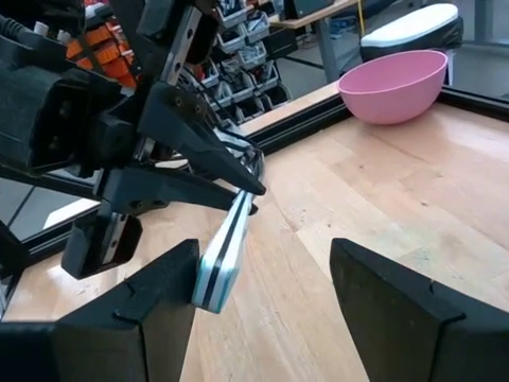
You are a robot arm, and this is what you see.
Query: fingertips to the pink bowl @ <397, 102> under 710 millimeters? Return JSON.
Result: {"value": true}
